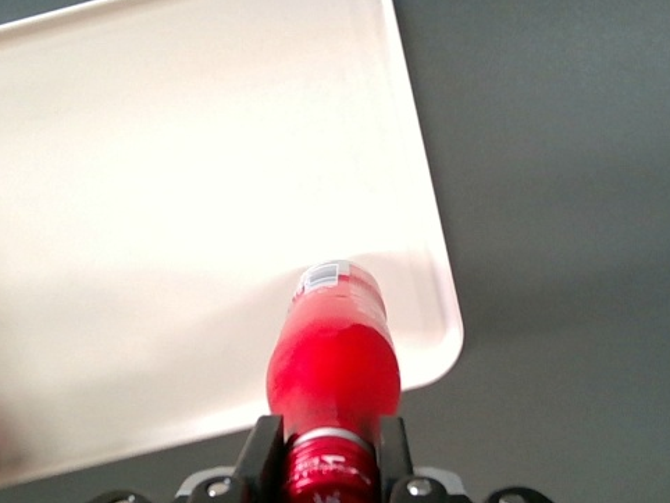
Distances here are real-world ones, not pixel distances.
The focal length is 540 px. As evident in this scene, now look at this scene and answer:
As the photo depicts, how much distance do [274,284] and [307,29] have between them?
0.147 meters

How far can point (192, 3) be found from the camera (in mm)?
295

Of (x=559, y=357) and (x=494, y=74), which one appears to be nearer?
(x=494, y=74)

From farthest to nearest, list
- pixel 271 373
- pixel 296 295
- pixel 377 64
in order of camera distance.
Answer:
pixel 377 64
pixel 296 295
pixel 271 373

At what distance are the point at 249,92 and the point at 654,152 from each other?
0.792 ft

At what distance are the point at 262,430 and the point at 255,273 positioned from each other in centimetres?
19.1

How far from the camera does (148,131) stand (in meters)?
0.309

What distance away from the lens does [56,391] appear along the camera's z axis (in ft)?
1.119

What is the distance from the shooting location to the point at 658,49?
0.986 feet

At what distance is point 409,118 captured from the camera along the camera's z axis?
30.8 centimetres

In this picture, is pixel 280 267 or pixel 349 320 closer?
pixel 349 320

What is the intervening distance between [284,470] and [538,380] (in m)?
0.258

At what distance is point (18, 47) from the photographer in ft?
0.984

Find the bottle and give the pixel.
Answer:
(331, 373)

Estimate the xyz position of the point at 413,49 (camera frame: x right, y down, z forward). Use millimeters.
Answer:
(44, -114, 301)

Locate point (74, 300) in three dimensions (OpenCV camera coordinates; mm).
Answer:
(-158, 30, 329)

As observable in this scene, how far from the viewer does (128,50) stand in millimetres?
300

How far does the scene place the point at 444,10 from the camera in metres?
0.296
